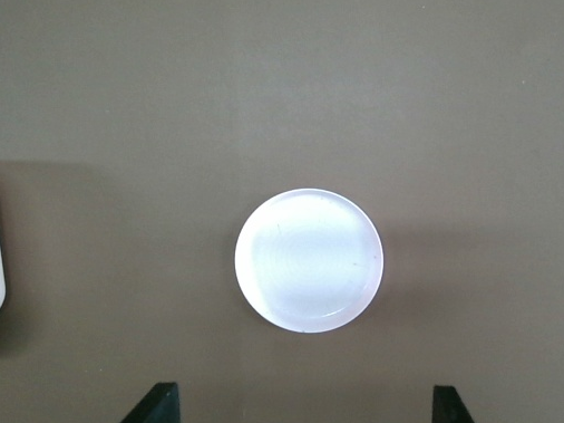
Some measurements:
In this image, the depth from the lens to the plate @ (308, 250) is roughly 55.2 cm.
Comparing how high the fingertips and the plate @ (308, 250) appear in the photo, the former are lower.
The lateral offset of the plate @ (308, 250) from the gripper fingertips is 2.5 cm left.
